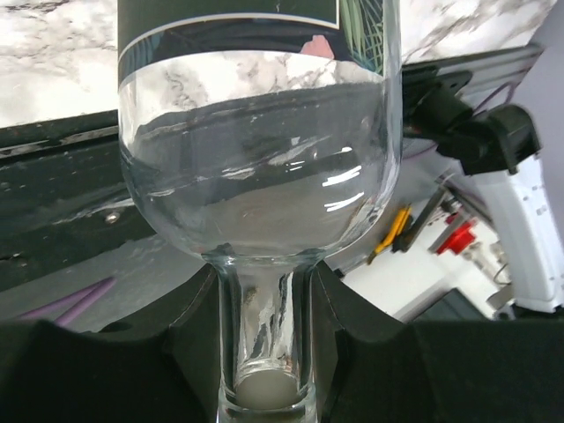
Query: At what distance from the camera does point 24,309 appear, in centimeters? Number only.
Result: 32.7
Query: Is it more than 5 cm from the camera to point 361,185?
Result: yep
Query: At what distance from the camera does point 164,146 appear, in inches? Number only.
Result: 3.4
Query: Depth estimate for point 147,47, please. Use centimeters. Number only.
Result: 8.3
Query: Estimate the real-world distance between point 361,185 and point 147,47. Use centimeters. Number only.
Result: 6.4
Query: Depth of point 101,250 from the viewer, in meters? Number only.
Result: 0.331
